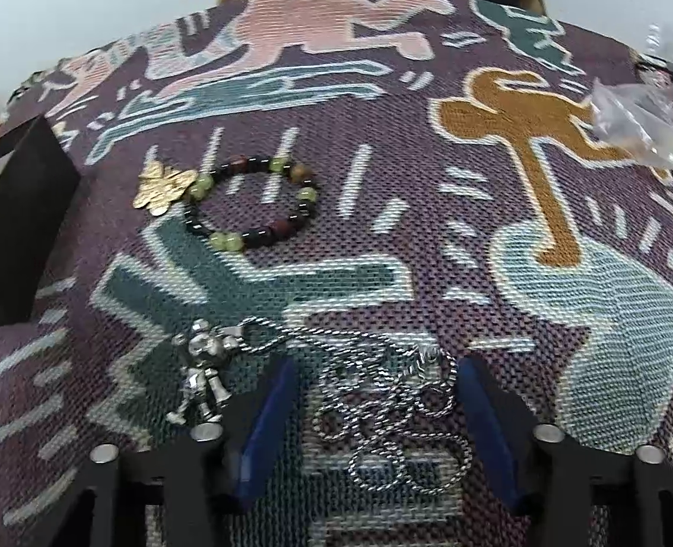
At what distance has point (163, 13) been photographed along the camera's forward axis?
1.161 meters

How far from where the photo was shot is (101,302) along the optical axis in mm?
149

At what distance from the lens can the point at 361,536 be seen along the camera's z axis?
0.093 meters

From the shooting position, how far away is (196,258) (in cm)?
15.7

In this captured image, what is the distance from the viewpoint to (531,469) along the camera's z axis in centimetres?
6.3

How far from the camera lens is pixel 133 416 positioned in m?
0.119

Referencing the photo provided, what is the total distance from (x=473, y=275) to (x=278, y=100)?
16.9 centimetres

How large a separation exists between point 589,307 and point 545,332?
2.6 centimetres

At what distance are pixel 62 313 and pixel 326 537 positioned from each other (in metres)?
0.159

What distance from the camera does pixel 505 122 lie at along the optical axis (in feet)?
0.638

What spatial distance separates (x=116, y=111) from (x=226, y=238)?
0.716 ft

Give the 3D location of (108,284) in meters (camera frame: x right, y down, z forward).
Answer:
(-0.112, 0.005, 0.154)

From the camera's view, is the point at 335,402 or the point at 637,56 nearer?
the point at 335,402

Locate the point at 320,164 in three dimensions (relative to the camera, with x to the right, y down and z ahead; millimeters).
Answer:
(-9, -56, 182)

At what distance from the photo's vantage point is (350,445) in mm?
110

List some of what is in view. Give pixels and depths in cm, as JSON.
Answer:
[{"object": "woven cloth", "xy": [637, 337], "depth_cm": 11.4}]

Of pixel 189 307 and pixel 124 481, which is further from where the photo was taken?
pixel 189 307

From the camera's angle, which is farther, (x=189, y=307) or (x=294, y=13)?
(x=294, y=13)
